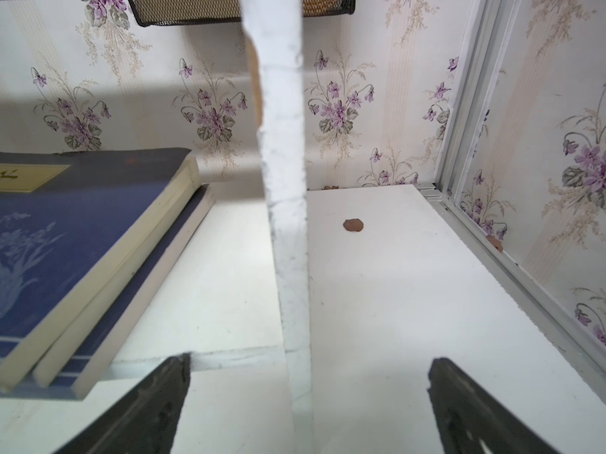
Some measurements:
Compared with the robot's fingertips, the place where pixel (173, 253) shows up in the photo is higher.
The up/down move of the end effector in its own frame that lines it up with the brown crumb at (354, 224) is 0.080 metres down.
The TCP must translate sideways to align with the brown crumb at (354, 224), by 0.075 metres right.
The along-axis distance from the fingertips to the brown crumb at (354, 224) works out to 0.279 metres.
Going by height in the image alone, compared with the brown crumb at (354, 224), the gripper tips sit lower.
